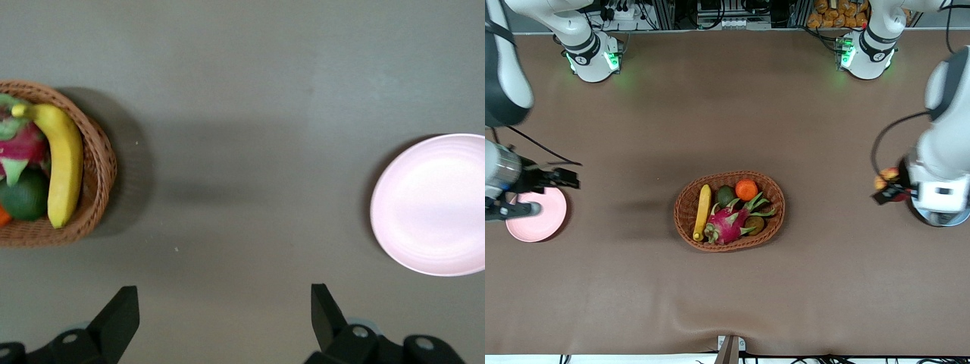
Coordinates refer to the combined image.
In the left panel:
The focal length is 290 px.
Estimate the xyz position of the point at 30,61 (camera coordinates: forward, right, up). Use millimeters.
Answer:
(454, -335, 190)

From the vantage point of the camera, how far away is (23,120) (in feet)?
1.248

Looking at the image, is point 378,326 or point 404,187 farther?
point 378,326

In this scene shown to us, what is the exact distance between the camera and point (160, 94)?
0.433 metres

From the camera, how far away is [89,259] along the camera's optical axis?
0.521 m

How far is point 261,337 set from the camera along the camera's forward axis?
1.635 feet

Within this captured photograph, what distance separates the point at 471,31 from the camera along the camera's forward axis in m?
0.354

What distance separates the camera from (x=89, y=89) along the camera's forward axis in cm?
45.0

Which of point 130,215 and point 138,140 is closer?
point 138,140

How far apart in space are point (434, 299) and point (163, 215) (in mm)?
436

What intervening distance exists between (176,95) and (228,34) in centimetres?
11.2

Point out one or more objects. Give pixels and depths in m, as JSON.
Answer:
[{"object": "banana", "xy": [63, 163], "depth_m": 0.429}, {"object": "pink plate", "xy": [436, 205], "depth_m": 0.397}]

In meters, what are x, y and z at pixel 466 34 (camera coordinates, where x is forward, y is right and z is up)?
(0.356, 0.271, 0.181)

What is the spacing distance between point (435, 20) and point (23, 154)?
0.560 m

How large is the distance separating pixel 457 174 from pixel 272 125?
0.253 m

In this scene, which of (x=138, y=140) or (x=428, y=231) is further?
(x=138, y=140)

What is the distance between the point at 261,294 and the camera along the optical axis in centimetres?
48.1

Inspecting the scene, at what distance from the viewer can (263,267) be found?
18.48 inches
